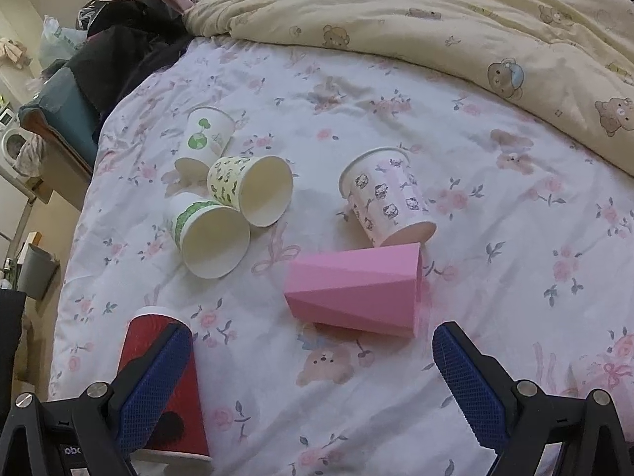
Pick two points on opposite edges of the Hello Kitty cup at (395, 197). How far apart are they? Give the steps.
Actual span ≈ 5.5 cm
Edge pixels: (355, 215), (418, 188)
Span in the image = √((418 - 355)² + (215 - 188)²) = 69 px
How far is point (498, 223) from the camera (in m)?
0.227
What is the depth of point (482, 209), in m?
0.239
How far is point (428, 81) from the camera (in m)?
0.339
